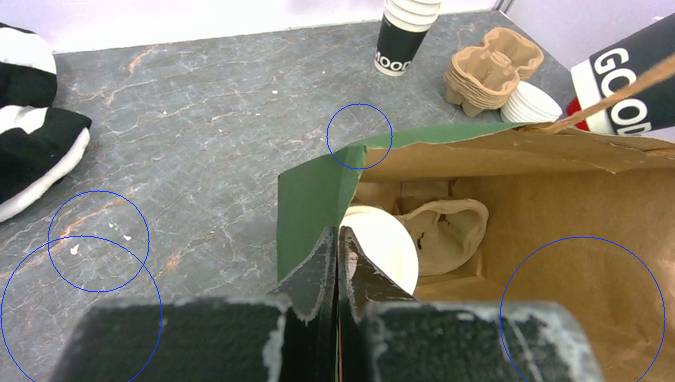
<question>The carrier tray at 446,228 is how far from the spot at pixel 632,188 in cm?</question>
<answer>About 15.6 cm.</answer>
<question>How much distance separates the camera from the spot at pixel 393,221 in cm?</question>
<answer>About 25.0 cm.</answer>
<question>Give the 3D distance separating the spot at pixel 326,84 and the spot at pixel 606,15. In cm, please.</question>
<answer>About 60.5 cm.</answer>
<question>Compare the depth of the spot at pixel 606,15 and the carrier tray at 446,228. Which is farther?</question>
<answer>The spot at pixel 606,15.</answer>
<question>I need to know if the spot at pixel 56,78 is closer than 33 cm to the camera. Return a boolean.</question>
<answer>False</answer>
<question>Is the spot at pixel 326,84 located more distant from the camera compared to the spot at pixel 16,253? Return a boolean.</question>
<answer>True</answer>
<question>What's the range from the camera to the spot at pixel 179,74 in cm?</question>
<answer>About 51.0 cm.</answer>
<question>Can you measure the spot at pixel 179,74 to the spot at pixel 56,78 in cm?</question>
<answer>About 14.6 cm.</answer>
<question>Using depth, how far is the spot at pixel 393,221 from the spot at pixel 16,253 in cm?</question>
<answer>About 36.9 cm.</answer>
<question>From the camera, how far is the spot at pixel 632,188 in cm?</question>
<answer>About 21.7 cm.</answer>
